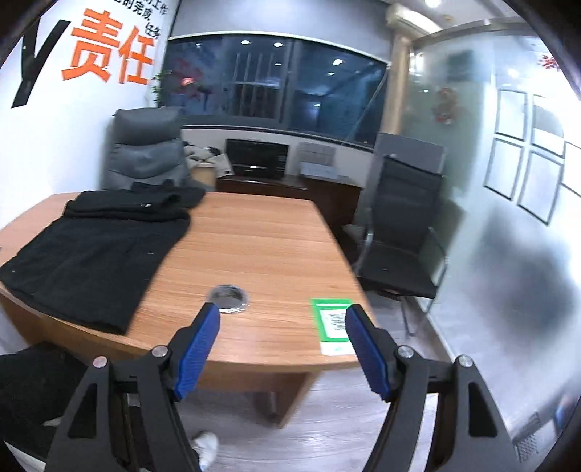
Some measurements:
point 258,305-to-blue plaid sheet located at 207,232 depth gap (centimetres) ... blue plaid sheet not visible
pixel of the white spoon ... no white spoon visible
the wooden table located at 261,246 camera distance (centimetres) ... 53.6
pixel of the black chair ... 403,232
the grey chair located at 145,148 depth from viewpoint (centimetres) ... 120.7
camera depth of point 323,286 (centimetres) ... 44.2
spatial distance point 187,92 to the green-edged card located at 332,325 (centimetres) ... 244.2
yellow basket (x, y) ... no yellow basket visible
